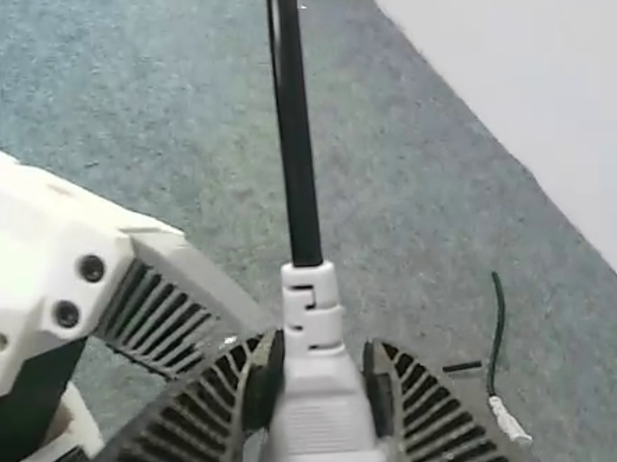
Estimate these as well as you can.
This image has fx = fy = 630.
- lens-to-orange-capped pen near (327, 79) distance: not found
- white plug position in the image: (316, 412)
